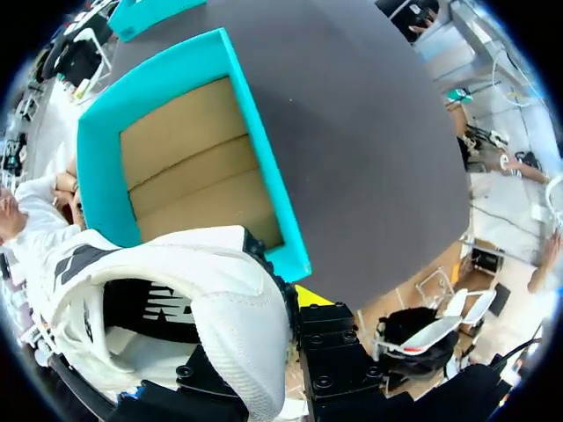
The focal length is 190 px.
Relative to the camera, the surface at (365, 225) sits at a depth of 35.9 cm.
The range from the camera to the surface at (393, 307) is 130.4 cm.
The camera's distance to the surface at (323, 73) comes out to 31.1 cm.
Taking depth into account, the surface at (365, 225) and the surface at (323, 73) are 34.5 cm apart.
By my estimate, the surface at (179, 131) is 29.3 cm from the camera.
